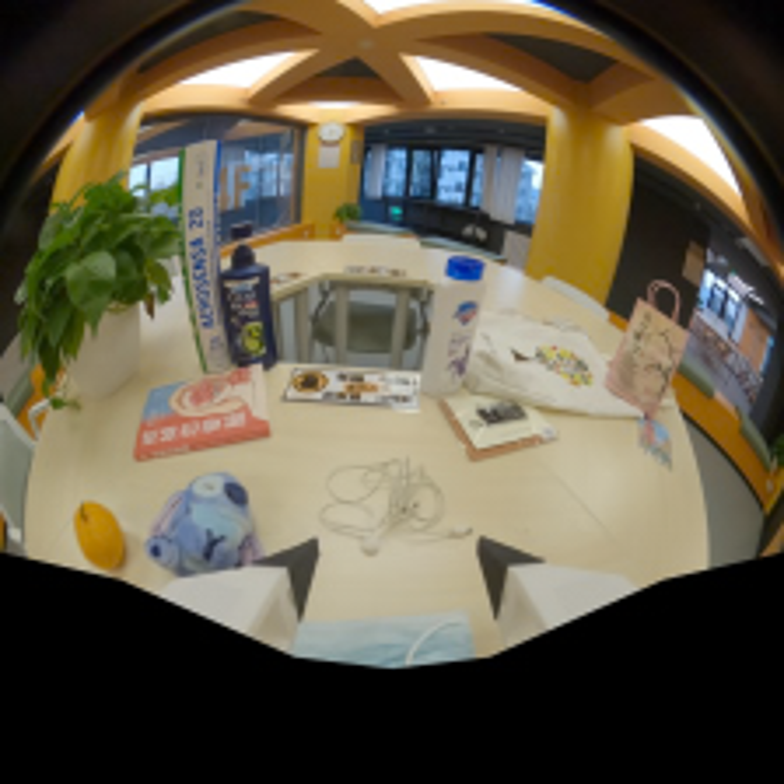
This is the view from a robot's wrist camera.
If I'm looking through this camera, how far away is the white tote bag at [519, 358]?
0.57 m.
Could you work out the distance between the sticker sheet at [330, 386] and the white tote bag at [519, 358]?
0.37 m.
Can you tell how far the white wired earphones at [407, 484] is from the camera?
0.33 m.
